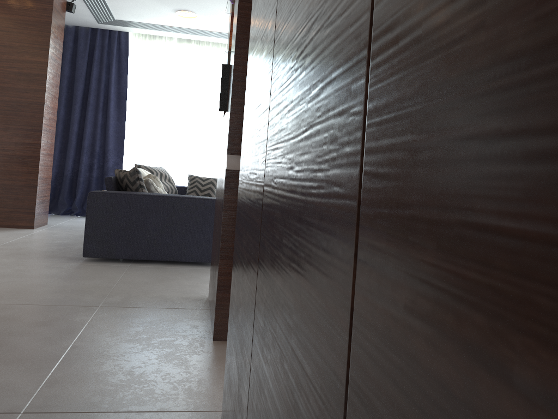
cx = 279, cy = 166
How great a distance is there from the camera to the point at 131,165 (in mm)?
6701

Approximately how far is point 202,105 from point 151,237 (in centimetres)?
363

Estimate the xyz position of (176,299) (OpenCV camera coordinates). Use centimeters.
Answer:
(-55, 71, 257)

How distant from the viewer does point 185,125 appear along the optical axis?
22.2 feet

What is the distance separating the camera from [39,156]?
4888 mm

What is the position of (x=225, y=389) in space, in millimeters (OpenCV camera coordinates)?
(-137, 576, 1245)

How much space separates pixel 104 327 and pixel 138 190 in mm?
1699

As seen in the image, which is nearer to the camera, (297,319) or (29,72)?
(297,319)

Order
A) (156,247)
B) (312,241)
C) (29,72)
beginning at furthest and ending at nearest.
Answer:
(29,72), (156,247), (312,241)

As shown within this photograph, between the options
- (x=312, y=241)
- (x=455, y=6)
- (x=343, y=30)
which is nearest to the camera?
(x=455, y=6)

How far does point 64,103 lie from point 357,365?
6.87 metres

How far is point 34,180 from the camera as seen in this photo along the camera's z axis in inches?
192

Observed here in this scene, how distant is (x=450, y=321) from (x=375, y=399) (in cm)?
11

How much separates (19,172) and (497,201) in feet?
17.7

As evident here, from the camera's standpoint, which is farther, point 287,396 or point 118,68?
point 118,68

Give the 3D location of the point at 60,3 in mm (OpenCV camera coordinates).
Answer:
(-2347, -1746, 5163)

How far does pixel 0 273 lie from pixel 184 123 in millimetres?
4095

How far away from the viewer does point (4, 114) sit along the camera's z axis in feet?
15.9

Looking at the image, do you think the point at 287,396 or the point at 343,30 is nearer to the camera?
the point at 343,30

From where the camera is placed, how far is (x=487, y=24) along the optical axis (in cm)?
21

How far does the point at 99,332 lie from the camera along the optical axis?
6.44 ft

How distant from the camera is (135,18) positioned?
19.7ft

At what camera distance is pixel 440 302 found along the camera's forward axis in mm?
227
